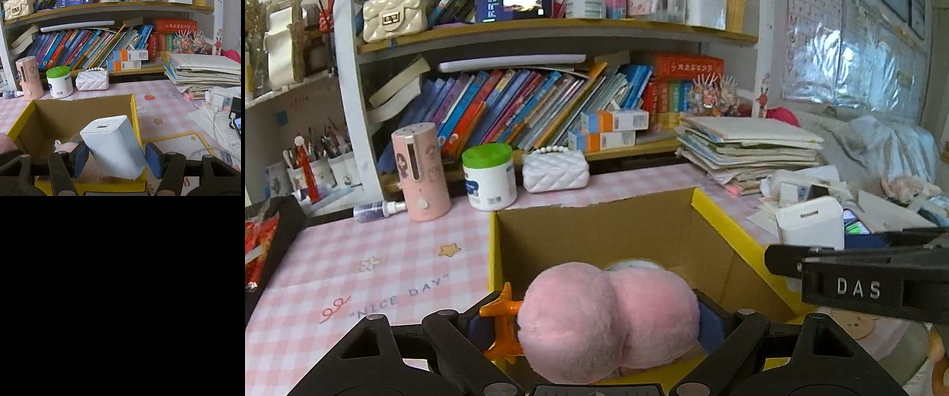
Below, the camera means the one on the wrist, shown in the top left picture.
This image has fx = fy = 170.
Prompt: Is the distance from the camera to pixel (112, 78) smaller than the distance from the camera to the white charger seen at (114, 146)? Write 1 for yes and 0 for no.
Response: 0

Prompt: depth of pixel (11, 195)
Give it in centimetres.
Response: 4.5 cm.

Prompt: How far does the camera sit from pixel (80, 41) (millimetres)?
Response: 681 mm.

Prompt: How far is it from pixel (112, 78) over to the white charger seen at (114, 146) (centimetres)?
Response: 63.5 cm.

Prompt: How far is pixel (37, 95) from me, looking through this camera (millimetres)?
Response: 600 mm.

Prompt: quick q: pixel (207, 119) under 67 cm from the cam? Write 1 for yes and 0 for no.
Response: 1

